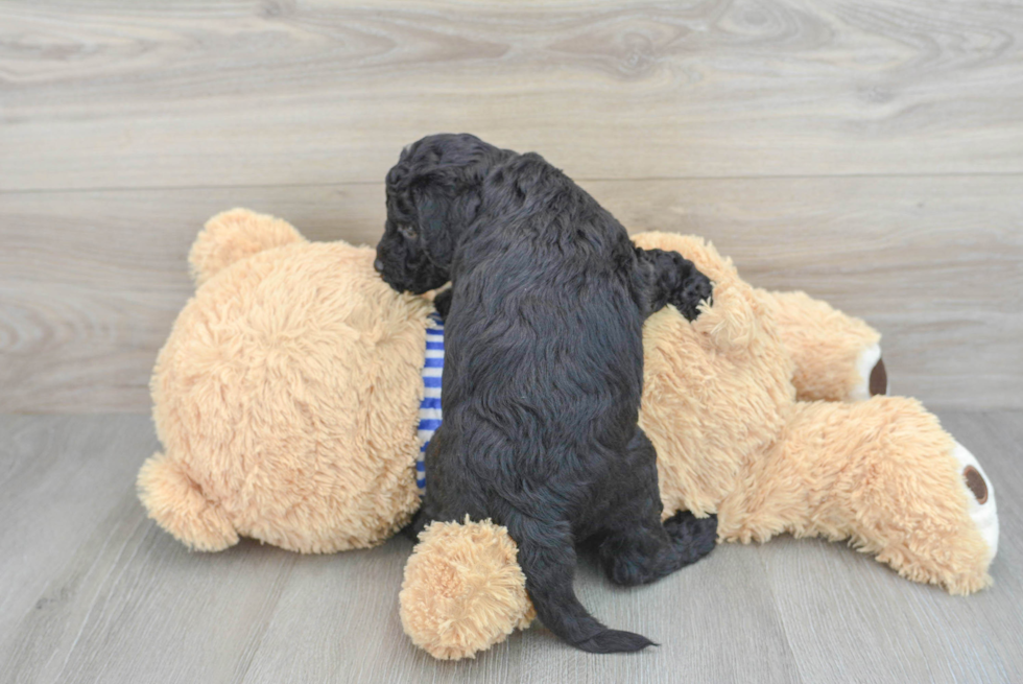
Looking through the camera, the black puppy is about 87.6 centimetres away.
The camera is separated from the tan teddy bear by 99.1 centimetres.
Measured along its longest side, the larger of the black puppy and the tan teddy bear is the tan teddy bear.
